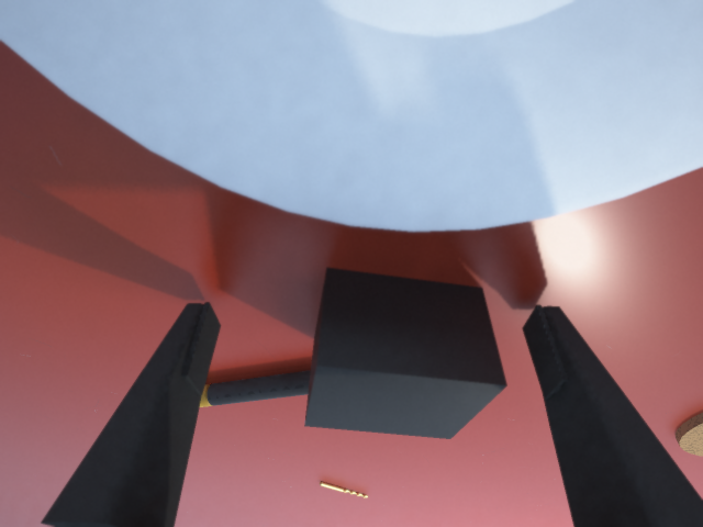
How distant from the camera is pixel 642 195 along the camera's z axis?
3.64 inches

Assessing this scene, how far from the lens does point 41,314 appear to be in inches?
5.44

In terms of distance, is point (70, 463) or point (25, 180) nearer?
point (25, 180)

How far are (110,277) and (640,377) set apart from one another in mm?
202

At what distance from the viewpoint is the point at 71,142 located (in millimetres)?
86

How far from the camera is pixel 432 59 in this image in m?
0.066

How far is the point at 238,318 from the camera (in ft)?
0.448

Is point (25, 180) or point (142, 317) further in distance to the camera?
point (142, 317)

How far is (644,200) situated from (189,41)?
0.338 feet

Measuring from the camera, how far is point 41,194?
0.321ft

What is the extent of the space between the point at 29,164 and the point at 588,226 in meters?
0.138

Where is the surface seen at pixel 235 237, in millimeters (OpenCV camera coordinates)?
(-32, -7, 107)

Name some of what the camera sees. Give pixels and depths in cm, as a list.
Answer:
- pen (256, 389): 16.3 cm
- block (401, 356): 9.9 cm

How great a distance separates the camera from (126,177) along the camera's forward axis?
0.093 m

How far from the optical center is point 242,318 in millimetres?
136

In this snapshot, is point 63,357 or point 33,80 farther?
point 63,357

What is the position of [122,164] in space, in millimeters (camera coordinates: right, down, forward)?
(-53, -23, 90)
